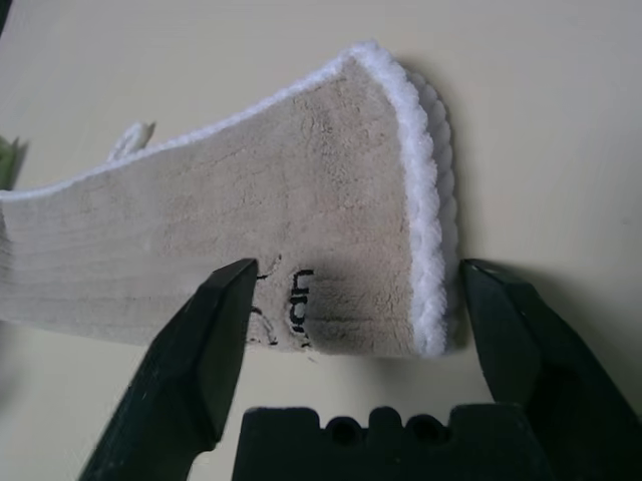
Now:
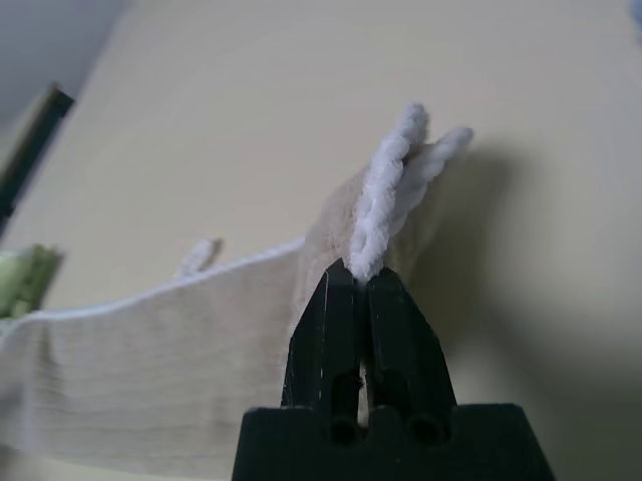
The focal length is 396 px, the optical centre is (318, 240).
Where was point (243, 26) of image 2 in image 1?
out of view
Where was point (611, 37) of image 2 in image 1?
out of view
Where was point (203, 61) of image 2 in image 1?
out of view
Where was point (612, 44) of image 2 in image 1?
out of view
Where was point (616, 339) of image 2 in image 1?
[620, 123]
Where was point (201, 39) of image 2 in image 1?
out of view
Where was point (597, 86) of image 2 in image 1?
out of view
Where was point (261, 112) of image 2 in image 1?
out of view
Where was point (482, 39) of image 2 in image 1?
out of view
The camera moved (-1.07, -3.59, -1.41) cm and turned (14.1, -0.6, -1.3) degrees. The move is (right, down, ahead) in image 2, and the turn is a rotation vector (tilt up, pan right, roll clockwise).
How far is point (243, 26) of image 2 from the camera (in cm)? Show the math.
In image 1: out of view, so can't triangulate
Depth ≈ 49.8 cm
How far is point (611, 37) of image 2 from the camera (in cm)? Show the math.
In image 1: out of view, so can't triangulate
Depth ≈ 18.2 cm
